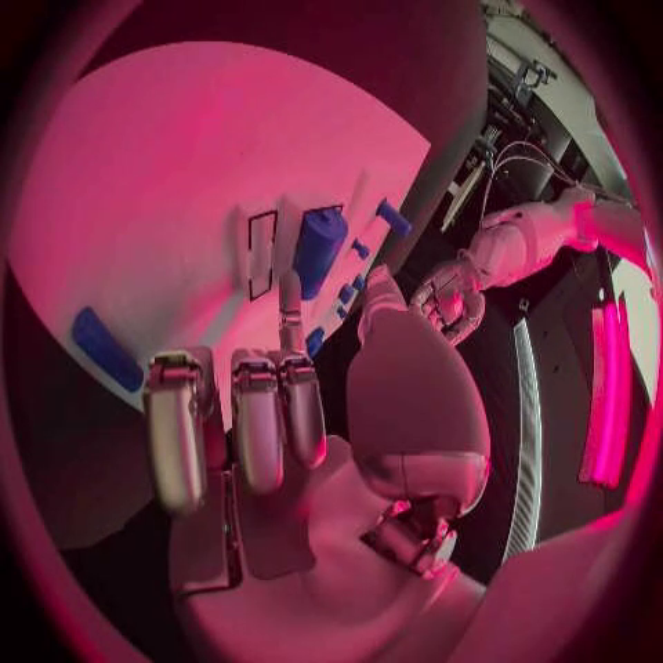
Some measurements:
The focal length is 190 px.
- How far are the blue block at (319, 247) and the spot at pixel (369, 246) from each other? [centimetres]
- 17.5 centimeters
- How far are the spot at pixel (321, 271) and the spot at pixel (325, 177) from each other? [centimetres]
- 5.7 centimeters
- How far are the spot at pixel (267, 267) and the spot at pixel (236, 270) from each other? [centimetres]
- 2.1 centimeters
